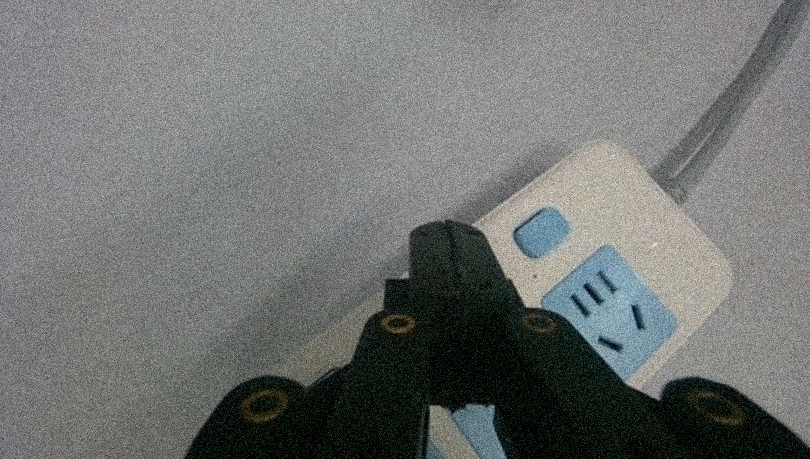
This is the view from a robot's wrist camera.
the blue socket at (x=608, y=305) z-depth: 5.1 in.
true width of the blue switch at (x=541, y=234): 0.5 in.
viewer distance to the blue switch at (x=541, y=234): 5.3 in.
